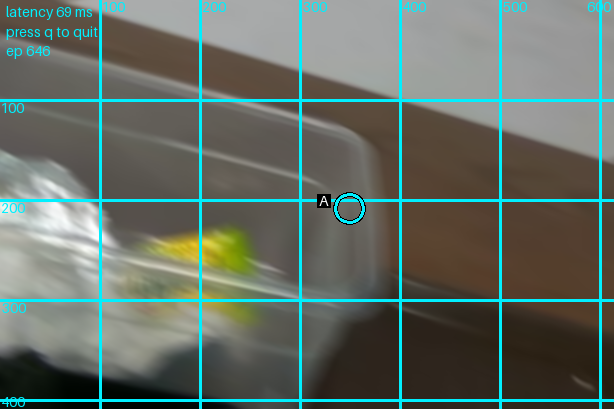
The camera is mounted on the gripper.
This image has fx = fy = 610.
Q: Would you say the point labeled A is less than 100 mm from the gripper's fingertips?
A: No.
